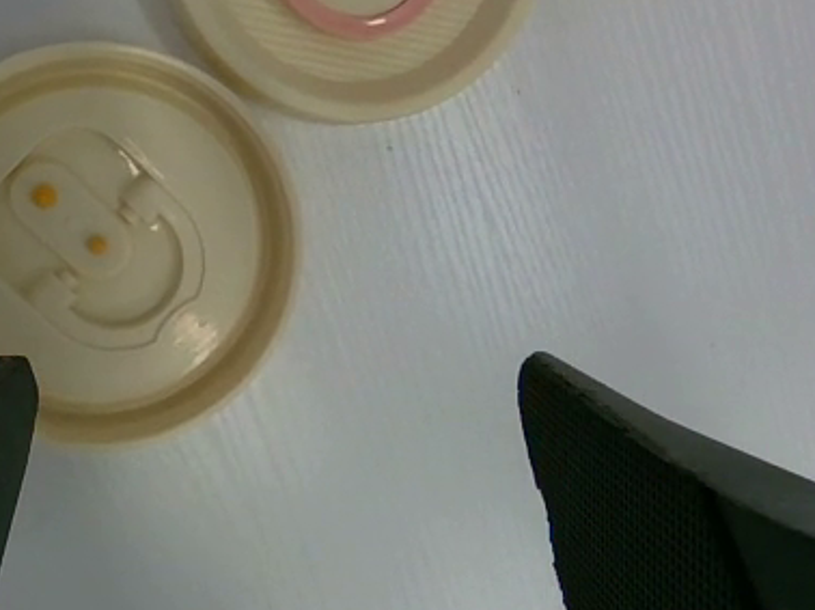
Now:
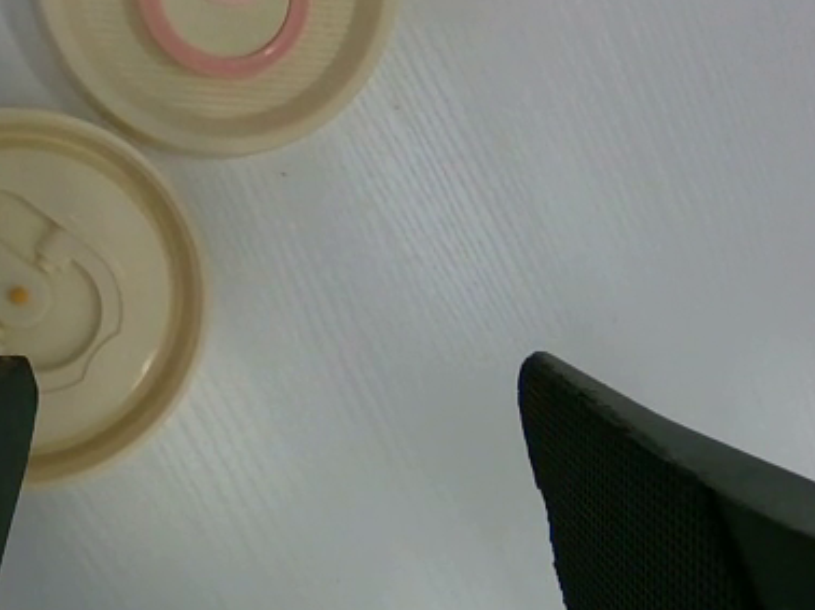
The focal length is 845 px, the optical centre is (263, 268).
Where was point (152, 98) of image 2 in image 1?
[265, 50]
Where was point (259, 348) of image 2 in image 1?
[340, 330]
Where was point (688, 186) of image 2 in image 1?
[813, 212]
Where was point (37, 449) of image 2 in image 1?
[99, 409]
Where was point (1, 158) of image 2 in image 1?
[97, 96]
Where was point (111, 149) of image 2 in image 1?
[215, 101]
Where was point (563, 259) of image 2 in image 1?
[669, 275]
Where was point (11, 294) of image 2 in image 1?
[90, 242]
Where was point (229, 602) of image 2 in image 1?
[273, 588]
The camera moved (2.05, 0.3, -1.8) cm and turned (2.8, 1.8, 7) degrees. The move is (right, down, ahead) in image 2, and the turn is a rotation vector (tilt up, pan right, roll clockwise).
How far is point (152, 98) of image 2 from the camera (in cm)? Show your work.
Same point in image 1: (265, 50)
Lens distortion: small
With the camera's turn undone = (265, 50) rotated by (-2.8, -1.8, -7) degrees = (215, 96)
Disparity in x = 215 - 152 = 63 px
Pixels from centre = 215 - 263 = -48 px
Depth = (focal length * move right - pixels from centre * move ahead) / disparity = (845 * 2.05 - (-48) * (-1.8)) / 63 = (1732.25 - 86.4) / 63 = 1645.85 / 63 = 26.1 cm
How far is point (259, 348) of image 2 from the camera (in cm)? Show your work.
Same point in image 1: (340, 330)
Lens distortion: small
With the camera's turn undone = (340, 330) rotated by (-2.8, -1.8, -7) degrees = (323, 363)
Disparity in x = 323 - 259 = 64 px
Pixels from centre = 323 - 263 = 60 px
Depth = (focal length * move right - pixels from centre * move ahead) / disparity = (845 * 2.05 - 60 * (-1.8)) / 64 = (1732.25 - (-108)) / 64 = 1840.25 / 64 = 28.8 cm
